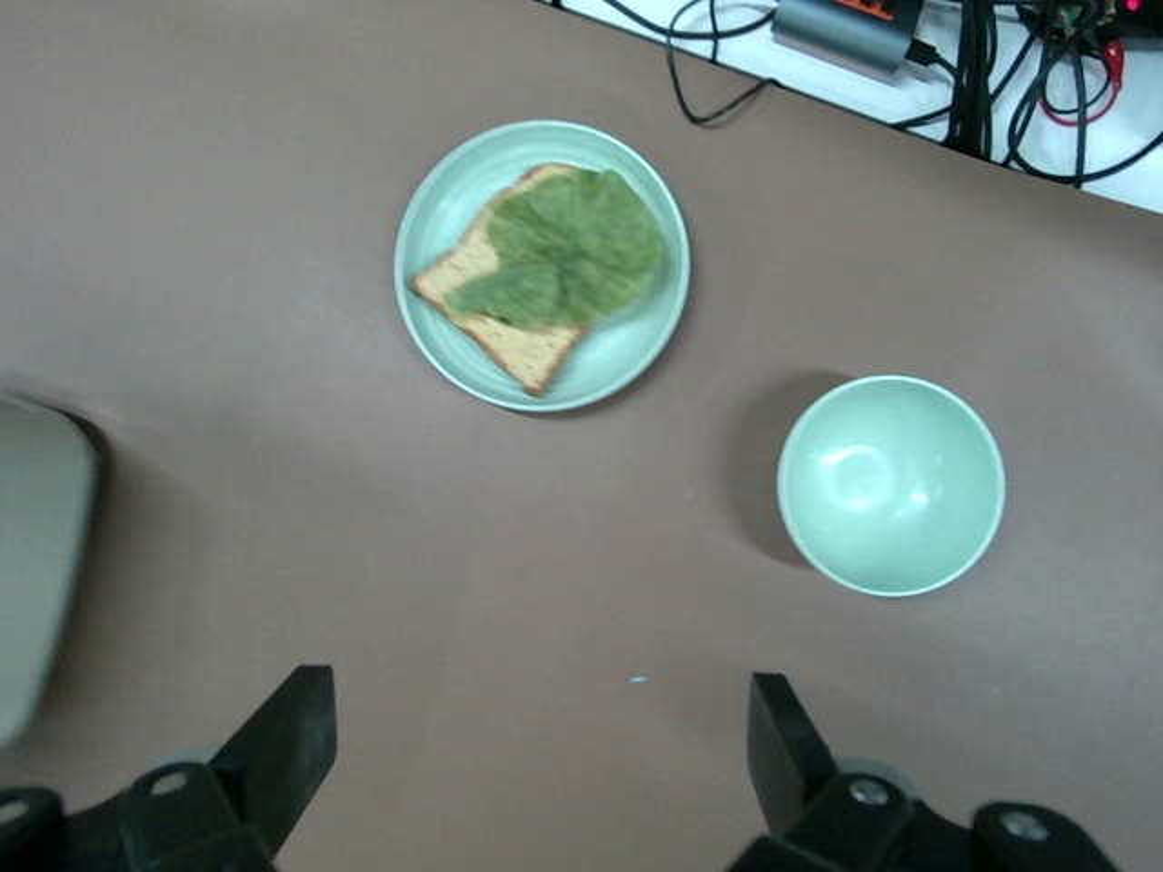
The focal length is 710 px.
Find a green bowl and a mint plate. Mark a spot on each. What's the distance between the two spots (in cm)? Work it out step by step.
Green bowl: at (891, 485), depth ≈ 46.6 cm
Mint plate: at (437, 326), depth ≈ 49.0 cm
Difference in the image plane ≈ 32.6 cm
Depth difference = 49.0 − 46.6 = 2.4 cm
Distance = √(difference in the image plane² + depth difference²) = √(32.6² + 2.4²) = 32.7 cm
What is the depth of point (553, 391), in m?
0.486
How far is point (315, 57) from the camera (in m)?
0.516
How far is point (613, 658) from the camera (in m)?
0.487
